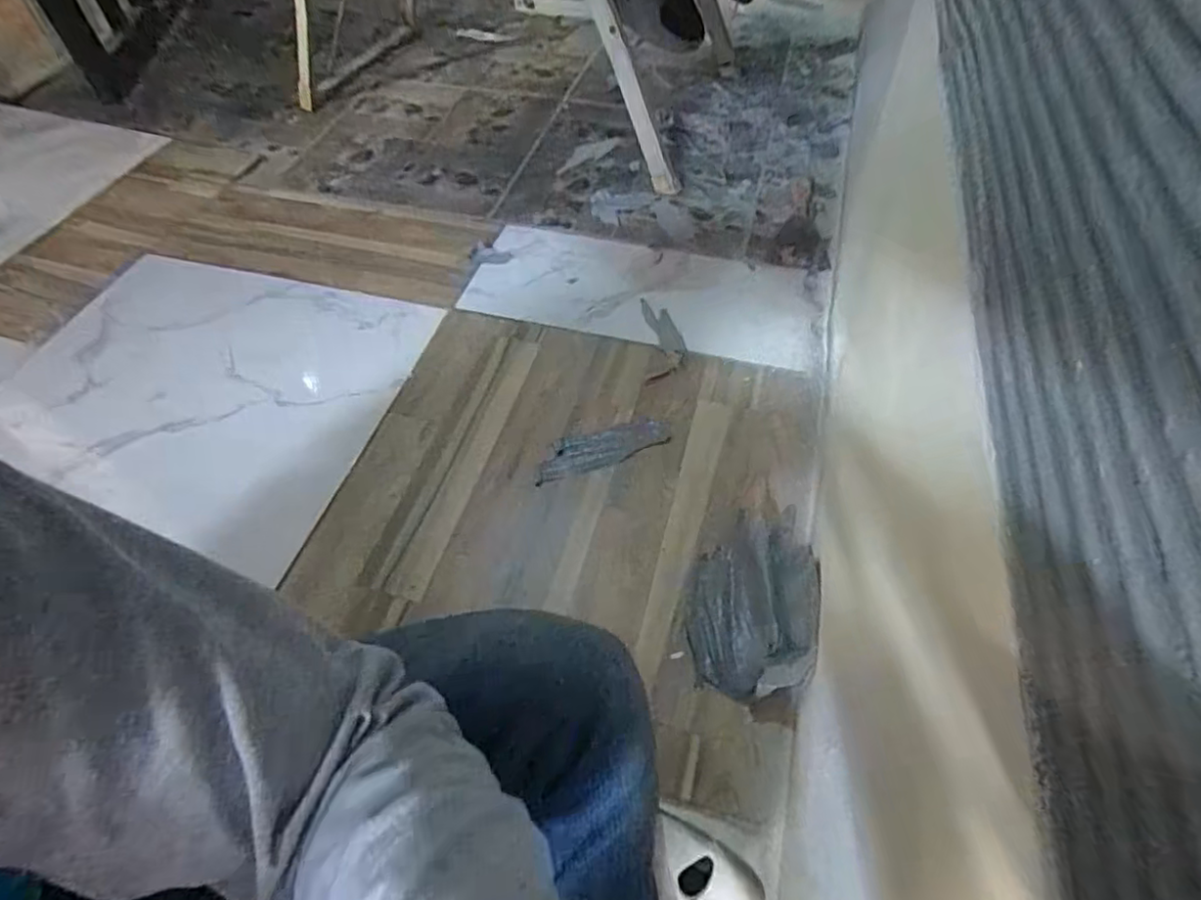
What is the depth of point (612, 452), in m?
0.696
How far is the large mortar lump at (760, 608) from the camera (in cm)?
57.5
